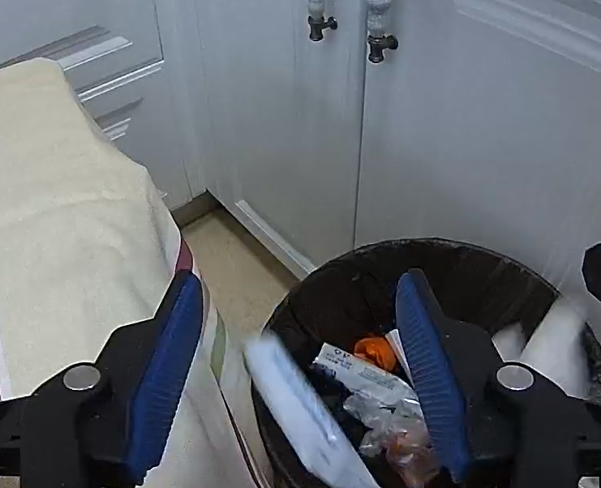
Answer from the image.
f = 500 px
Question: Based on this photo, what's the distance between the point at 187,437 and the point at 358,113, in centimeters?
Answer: 41.7

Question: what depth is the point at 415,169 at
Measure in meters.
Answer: 0.484

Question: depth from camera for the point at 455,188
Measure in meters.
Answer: 0.453

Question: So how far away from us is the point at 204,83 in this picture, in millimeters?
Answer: 753

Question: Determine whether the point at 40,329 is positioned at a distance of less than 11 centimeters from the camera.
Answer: No

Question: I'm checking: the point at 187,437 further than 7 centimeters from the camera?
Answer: Yes

